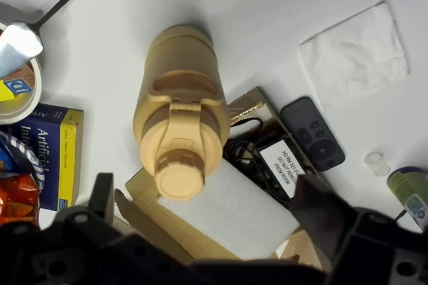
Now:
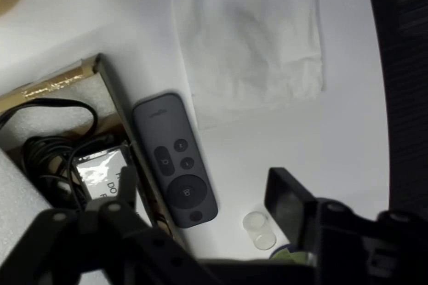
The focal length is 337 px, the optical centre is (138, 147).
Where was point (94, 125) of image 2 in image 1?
[260, 125]
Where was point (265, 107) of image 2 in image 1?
[369, 91]
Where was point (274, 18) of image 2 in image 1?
[367, 41]
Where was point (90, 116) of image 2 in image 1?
[258, 122]
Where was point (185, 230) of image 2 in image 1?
[324, 172]
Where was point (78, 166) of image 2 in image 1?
[259, 152]
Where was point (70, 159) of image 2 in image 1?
[253, 149]
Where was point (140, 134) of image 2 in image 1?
[287, 124]
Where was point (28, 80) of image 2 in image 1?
hidden
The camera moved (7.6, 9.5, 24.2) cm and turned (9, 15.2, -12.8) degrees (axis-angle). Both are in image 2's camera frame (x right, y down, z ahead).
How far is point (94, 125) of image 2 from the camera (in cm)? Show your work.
Match in image 1: (260, 125)
Lens distortion: small
Corrected for the turn = (260, 125) rotated by (-9, -15.2, 12.8) degrees = (163, 194)
Shift in x = 163 - 94 = 69 px
Pixels from centre = 163 - 138 = 25 px
Depth = (focal length * move right - pixels from centre * move ahead) / shift = (337 * 7.6 - 25 * 24.2) / 69 = (2561.2 - 605) / 69 = 1956.2 / 69 = 28.4 cm
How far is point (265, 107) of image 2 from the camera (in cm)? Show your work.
Match in image 1: (369, 91)
Lens distortion: small
Corrected for the turn = (369, 91) rotated by (-9, -15.2, 12.8) degrees = (256, 184)
Shift in y = 184 - 107 = 77 px
Pixels from centre = 184 - 147 = 37 px
Depth = (focal length * move down - pixels from centre * move ahead) / shift = (337 * 9.5 - 37 * 24.2) / 77 = (3201.5 - 895.4) / 77 = 2306.1 / 77 = 29.9 cm
